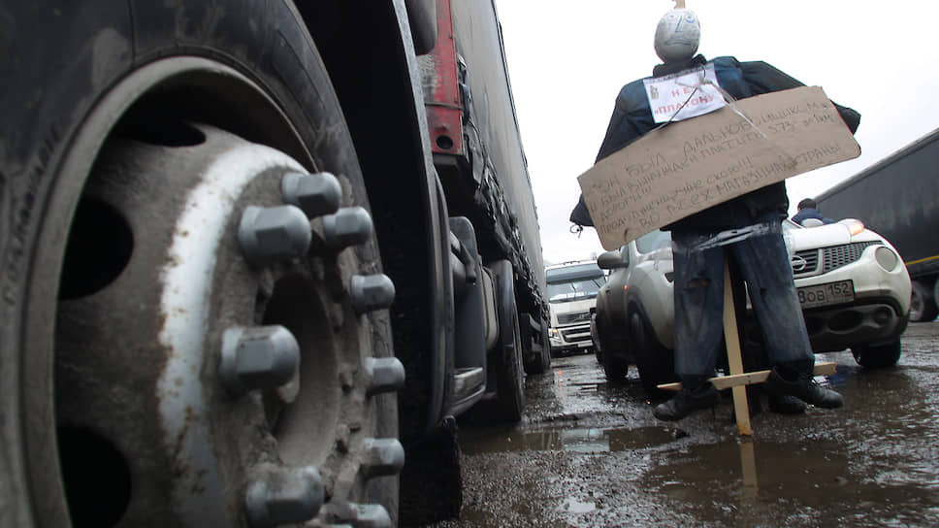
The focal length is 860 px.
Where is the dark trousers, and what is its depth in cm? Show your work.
Location: (709, 297)
Edges: (680, 231), (800, 369)
Span in the image = √((800 - 680)² + (369 - 231)²) = 183 px
Real span ≈ 70.8 cm
Depth = focal length · real span / span in the image = 860 · 70.8 / 183 = 332.7 cm
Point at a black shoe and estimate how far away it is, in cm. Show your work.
Location: (804, 390)
Edges: (766, 379), (843, 402)
Span in the image = √((843 - 766)² + (402 - 379)²) = 80 px
Real span ≈ 29.9 cm
Depth = focal length · real span / span in the image = 860 · 29.9 / 80 = 321.4 cm
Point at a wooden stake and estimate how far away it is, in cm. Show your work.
Location: (749, 378)
Edges: (660, 387), (836, 368)
Span in the image = √((836 - 660)² + (387 - 368)²) = 177 px
Real span ≈ 68.0 cm
Depth = focal length · real span / span in the image = 860 · 68.0 / 177 = 330.4 cm
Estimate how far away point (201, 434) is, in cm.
131.0
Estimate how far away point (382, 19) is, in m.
1.809
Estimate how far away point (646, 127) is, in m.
3.503
